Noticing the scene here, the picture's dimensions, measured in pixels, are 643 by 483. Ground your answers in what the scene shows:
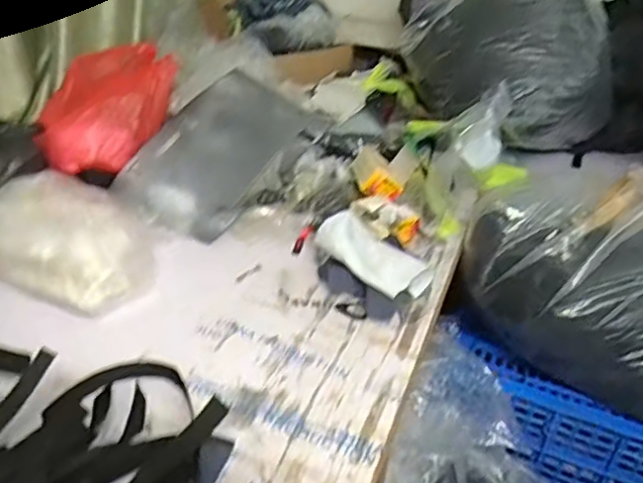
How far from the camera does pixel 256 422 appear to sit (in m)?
0.586

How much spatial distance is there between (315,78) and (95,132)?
643 millimetres

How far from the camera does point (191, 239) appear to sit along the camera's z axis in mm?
856

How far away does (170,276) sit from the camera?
2.568 ft

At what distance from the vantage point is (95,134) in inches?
35.79

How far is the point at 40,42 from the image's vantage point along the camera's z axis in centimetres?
113.7

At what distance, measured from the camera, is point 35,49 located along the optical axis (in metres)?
1.136

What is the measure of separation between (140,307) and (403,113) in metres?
0.783

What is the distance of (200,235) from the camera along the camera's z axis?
884 mm

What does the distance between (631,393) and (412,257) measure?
38.3cm

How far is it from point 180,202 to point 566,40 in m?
0.729

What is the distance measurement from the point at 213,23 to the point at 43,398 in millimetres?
858

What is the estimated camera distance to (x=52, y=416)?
0.560 m

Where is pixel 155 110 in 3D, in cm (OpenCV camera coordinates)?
(-27.5, -21.8, 97.1)

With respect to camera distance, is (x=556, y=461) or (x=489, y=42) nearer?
(x=556, y=461)

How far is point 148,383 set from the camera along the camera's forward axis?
0.610m

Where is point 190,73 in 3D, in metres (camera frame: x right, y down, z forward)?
(-0.244, -0.313, 1.090)

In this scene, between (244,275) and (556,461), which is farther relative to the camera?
(556,461)

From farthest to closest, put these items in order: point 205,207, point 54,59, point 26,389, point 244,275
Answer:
1. point 54,59
2. point 205,207
3. point 244,275
4. point 26,389

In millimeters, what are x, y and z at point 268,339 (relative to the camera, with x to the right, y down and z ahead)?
(-63, 117, 696)

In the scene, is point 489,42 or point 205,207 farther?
point 489,42

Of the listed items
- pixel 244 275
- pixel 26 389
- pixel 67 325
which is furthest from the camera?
pixel 244 275

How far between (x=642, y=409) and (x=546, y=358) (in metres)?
0.146
